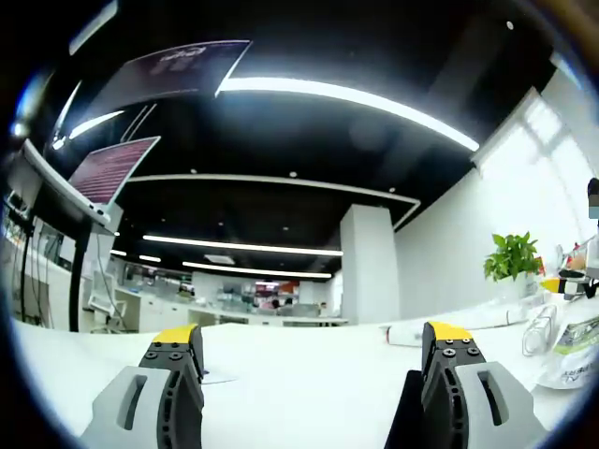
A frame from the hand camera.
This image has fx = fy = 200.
the spot at pixel 404,88 → the spot at pixel 357,217 length (m) = 2.00
far object the spot at pixel 460,258 vs the spot at pixel 337,347 = spot at pixel 460,258
the spot at pixel 173,122/the spot at pixel 404,88 farther from lens = spot at pixel 173,122
the spot at pixel 334,321-the spot at pixel 424,124 closer to camera = spot at pixel 424,124
camera depth of the spot at pixel 357,217 (m) = 2.99
the spot at pixel 337,347 → the spot at pixel 334,321 length (m) = 1.94
estimated 3D distance, the spot at pixel 424,124 to the spot at pixel 173,122 (m) = 2.86
